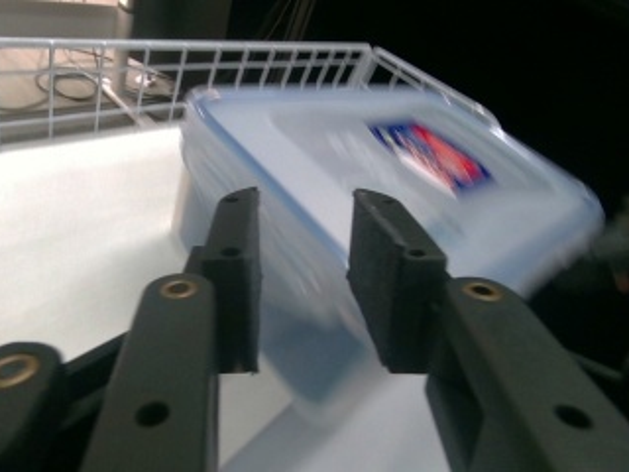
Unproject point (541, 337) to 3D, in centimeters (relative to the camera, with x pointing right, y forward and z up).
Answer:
(3.6, 7.1, -1.6)

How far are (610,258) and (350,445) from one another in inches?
9.94

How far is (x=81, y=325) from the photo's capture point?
344mm

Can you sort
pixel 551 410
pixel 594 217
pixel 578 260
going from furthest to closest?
1. pixel 594 217
2. pixel 578 260
3. pixel 551 410

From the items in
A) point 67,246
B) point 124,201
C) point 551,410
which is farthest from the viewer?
point 124,201

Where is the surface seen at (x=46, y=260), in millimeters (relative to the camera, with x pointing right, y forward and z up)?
(-252, 379, -23)

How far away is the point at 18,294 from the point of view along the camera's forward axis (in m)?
0.34

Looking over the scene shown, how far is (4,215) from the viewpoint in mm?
398

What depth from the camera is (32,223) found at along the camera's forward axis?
40.4cm

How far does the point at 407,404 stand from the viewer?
433 millimetres

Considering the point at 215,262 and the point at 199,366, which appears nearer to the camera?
the point at 199,366

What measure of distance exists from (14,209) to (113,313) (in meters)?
0.17

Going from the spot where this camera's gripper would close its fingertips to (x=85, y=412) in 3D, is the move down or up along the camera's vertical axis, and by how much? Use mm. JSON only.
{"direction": "down", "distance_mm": 24}

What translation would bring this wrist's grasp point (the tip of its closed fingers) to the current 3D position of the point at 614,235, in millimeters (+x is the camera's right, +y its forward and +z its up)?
(165, 138, 3)

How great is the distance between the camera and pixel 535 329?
7.3cm

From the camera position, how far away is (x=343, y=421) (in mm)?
388

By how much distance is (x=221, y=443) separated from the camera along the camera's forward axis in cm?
31.5

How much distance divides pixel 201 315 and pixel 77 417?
0.02 metres

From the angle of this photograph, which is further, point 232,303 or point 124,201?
point 124,201

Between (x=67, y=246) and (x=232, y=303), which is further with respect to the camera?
(x=67, y=246)

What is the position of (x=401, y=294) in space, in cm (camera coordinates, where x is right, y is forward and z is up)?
(1.8, 9.3, -1.2)

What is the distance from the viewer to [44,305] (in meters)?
0.34

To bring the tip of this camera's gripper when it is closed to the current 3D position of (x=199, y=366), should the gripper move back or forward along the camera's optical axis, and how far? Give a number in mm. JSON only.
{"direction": "back", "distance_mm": 53}

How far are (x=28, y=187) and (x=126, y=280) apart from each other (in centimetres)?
16.4

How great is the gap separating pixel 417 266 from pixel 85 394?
0.217 ft

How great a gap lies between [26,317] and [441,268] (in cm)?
36.2

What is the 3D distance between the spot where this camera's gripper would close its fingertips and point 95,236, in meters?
0.39
